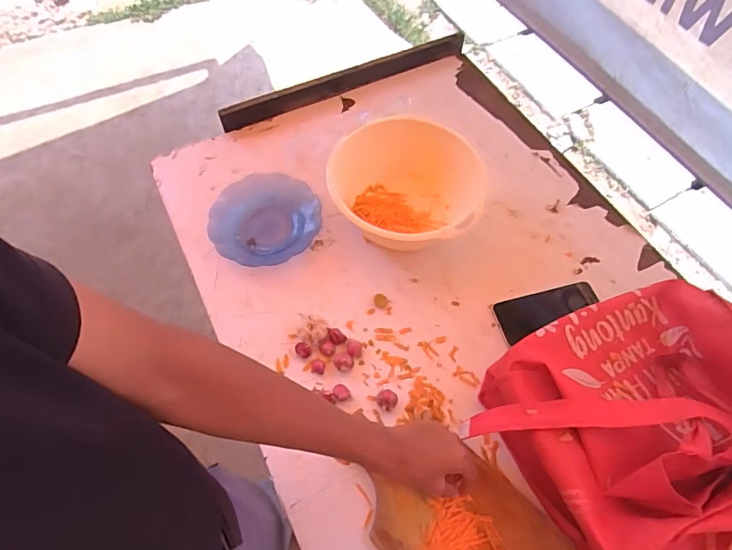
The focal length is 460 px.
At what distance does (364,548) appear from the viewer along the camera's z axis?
55.8 cm

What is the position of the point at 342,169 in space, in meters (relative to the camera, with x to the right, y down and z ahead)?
(-0.042, -0.184, 0.808)

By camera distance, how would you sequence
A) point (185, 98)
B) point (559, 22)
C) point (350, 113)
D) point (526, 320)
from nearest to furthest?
point (526, 320) < point (350, 113) < point (559, 22) < point (185, 98)

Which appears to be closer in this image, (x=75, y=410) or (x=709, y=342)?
(x=75, y=410)

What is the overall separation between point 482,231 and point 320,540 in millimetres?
520

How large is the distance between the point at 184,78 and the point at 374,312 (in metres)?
2.03

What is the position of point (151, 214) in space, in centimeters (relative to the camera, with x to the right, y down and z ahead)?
(-82.8, -23.5, 179.5)

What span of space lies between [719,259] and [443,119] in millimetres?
1915

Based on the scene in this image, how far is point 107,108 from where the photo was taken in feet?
7.33

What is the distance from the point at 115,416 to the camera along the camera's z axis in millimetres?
266

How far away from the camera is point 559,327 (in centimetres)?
59.8

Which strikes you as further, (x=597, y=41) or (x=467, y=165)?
(x=597, y=41)

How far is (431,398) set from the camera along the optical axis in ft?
2.14

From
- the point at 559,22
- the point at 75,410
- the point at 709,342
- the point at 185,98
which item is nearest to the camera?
the point at 75,410

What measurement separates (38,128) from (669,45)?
241.2 centimetres

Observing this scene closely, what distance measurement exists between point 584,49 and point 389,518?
1.04 m

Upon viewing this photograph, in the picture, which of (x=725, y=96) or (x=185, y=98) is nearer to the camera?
(x=725, y=96)

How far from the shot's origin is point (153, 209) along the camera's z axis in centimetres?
179.9

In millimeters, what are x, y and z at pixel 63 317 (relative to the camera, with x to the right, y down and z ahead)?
(-158, 22, 242)

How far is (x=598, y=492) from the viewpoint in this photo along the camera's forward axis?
0.48 metres

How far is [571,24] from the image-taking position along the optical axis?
1.04m

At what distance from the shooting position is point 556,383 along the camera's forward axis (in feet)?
1.72

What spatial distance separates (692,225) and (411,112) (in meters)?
1.89
